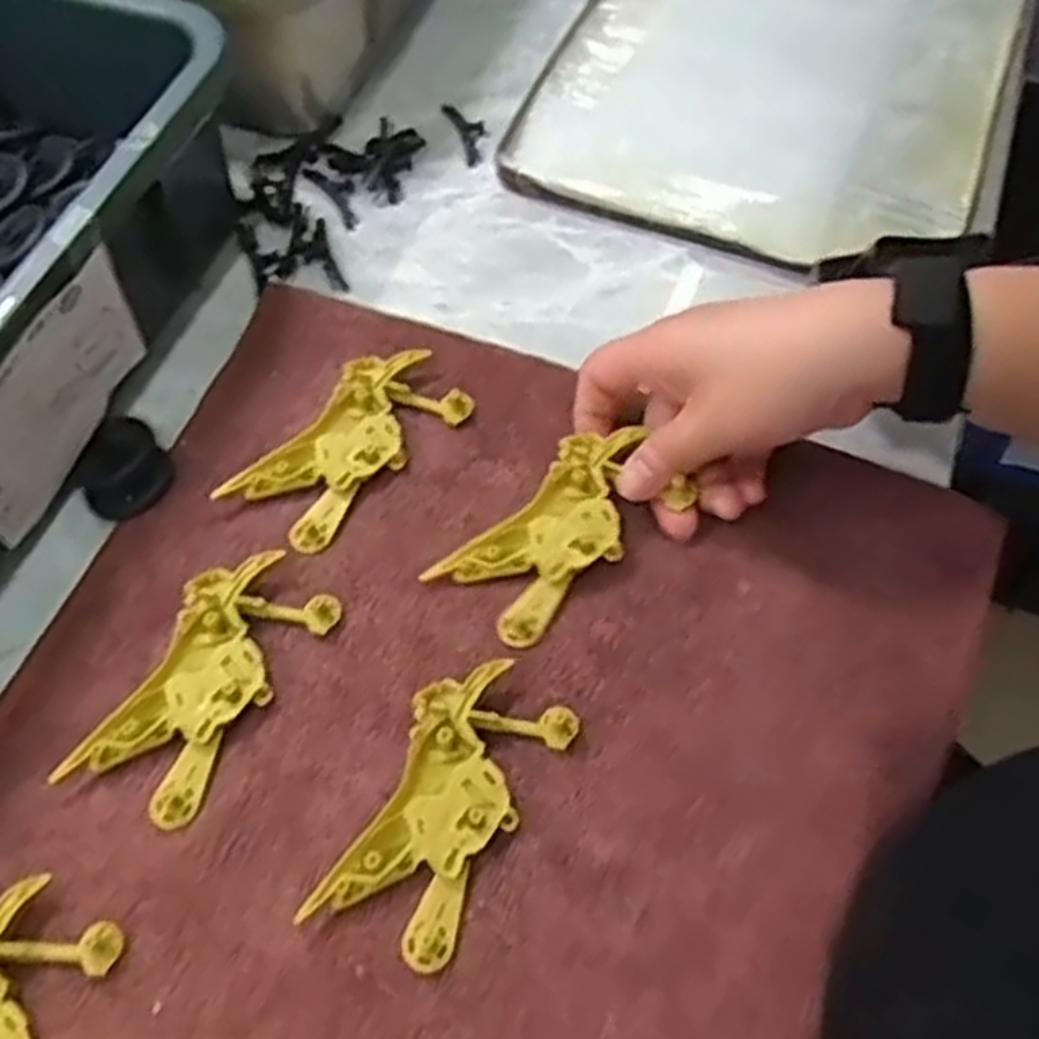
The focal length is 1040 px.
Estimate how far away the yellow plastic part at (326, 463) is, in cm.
43.9
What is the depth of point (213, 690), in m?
0.376
